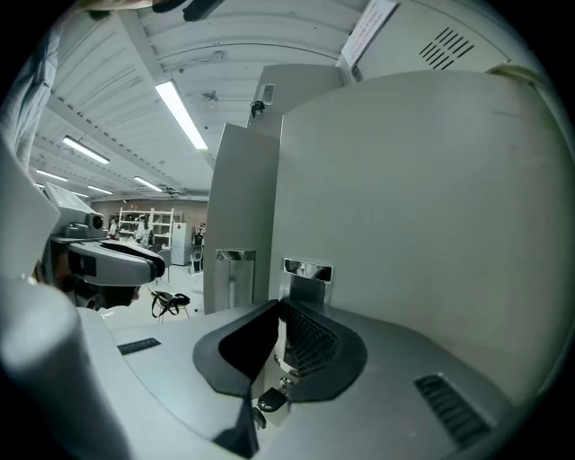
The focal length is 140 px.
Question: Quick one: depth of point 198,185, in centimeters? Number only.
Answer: 400

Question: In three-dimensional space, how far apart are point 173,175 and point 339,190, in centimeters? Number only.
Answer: 486

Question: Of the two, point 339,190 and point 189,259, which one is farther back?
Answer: point 189,259

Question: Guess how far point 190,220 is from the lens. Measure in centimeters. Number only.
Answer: 429

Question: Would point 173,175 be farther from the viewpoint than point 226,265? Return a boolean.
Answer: true

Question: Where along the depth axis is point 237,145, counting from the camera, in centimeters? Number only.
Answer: 13

